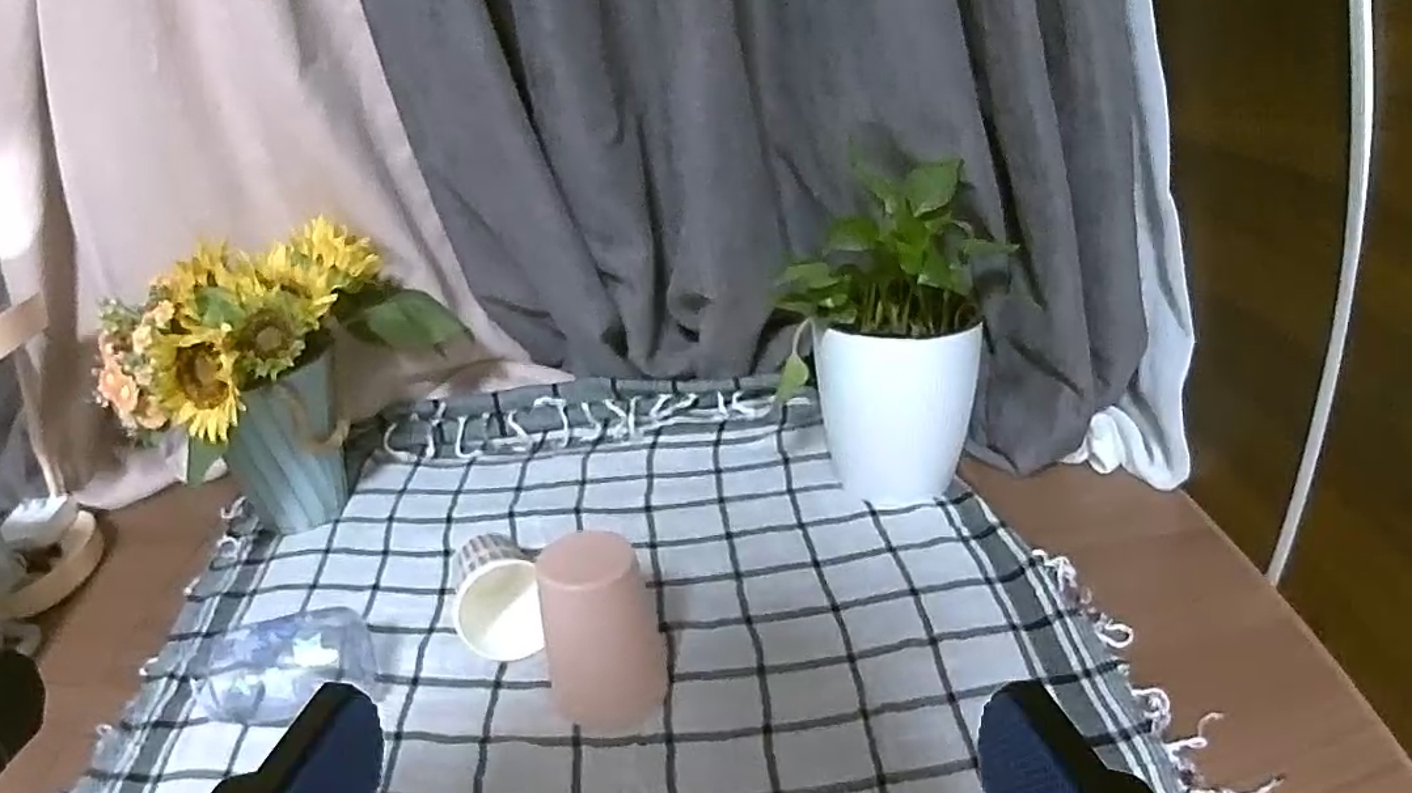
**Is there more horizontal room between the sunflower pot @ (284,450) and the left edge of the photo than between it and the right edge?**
no

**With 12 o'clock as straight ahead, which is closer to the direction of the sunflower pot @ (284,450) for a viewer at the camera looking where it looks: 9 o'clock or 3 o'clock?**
9 o'clock

